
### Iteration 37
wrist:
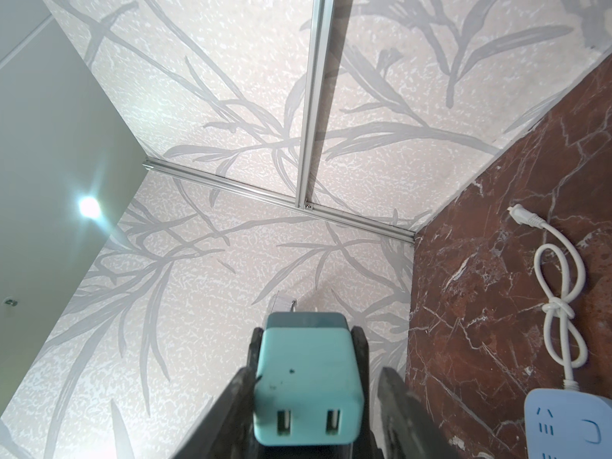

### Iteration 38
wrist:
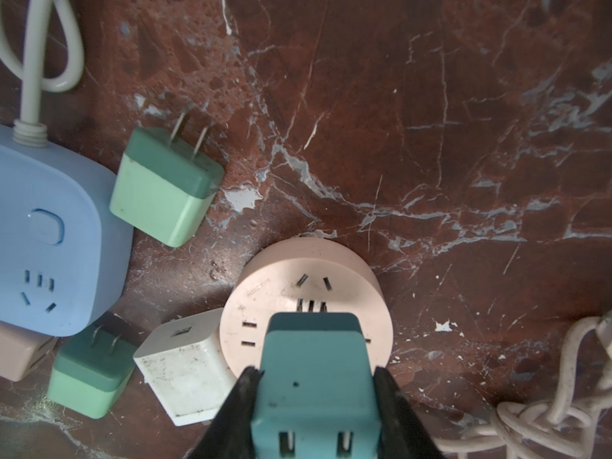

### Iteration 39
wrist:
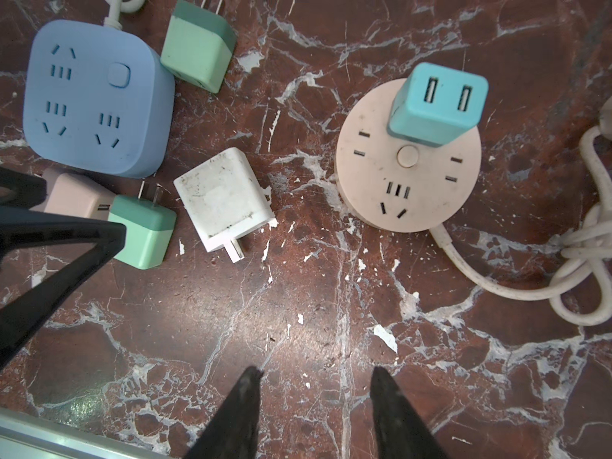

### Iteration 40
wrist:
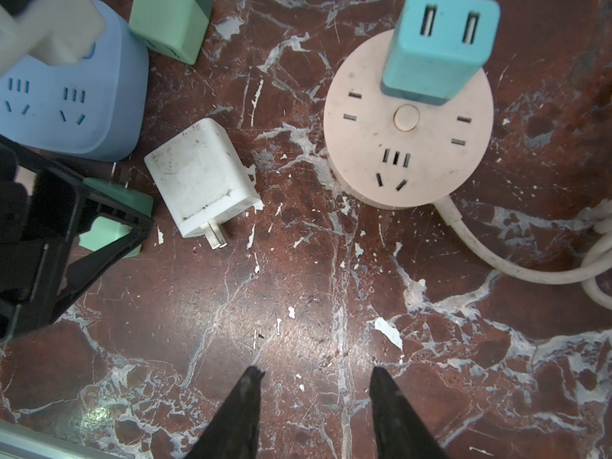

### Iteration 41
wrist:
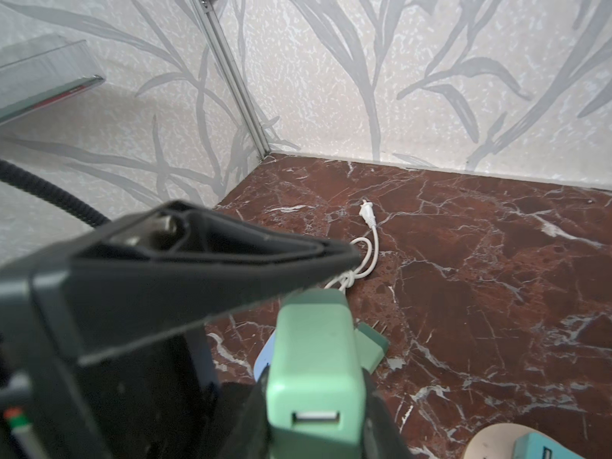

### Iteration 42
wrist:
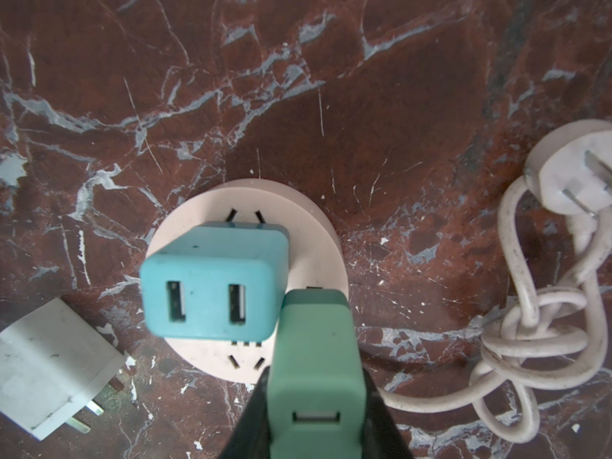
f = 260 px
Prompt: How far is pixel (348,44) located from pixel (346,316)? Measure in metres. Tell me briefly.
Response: My estimate is 0.116 m.

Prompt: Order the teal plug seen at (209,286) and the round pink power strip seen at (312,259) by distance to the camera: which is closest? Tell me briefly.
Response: Looks like the teal plug.

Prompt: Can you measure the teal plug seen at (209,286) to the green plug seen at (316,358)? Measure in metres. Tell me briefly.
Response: It comes to 0.036 m.

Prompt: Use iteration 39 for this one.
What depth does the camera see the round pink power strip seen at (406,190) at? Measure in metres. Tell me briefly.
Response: The depth is 0.182 m.

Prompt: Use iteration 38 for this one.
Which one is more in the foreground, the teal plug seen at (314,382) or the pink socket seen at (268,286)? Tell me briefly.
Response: The teal plug is closest.

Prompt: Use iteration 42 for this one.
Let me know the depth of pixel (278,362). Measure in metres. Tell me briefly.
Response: Pixel (278,362) sits about 0.070 m away.

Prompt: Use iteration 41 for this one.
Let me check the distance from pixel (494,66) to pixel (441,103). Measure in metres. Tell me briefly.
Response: I'd say 0.091 m.

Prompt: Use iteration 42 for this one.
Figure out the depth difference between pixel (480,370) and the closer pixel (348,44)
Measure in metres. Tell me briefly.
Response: Something like 0.032 m.

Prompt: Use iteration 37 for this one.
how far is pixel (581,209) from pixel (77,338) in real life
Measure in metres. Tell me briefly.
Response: Around 1.077 m.

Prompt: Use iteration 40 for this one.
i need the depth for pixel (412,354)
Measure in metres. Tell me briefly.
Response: It's 0.189 m away.

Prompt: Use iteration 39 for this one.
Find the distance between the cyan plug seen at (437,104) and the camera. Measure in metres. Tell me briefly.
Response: It's about 0.135 m away.

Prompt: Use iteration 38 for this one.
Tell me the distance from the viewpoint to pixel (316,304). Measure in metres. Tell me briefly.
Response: Looks like 0.143 m.

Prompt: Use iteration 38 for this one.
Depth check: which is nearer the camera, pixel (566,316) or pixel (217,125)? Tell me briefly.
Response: Going with pixel (217,125).

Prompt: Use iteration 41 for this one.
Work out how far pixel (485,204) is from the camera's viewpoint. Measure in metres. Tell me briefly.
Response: It's roughly 0.432 m from the lens.

